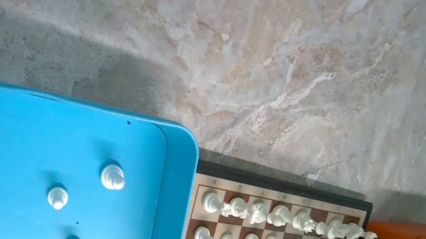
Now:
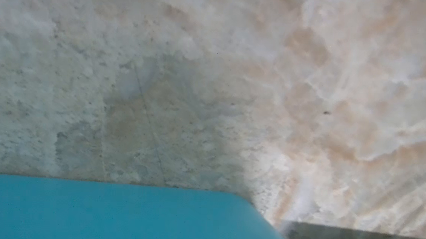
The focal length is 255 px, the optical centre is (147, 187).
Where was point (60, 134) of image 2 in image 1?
[75, 82]
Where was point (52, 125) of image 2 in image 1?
[72, 77]
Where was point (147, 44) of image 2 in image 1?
[118, 49]
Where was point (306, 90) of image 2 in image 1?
[180, 80]
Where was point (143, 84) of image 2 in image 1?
[116, 66]
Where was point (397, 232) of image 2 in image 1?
[222, 152]
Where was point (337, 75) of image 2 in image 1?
[191, 76]
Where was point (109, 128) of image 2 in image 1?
[99, 83]
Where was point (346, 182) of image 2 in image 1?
[199, 124]
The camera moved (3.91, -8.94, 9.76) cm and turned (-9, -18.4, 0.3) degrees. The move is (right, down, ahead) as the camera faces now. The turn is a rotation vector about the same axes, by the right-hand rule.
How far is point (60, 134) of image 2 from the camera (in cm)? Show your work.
In image 1: (75, 82)
Lens distortion: small, but non-square pixels can throw off triangulation
Depth by eye ≈ 9.5 cm
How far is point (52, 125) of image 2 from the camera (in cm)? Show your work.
In image 1: (72, 77)
Lens distortion: small, but non-square pixels can throw off triangulation
Depth by eye ≈ 9.4 cm
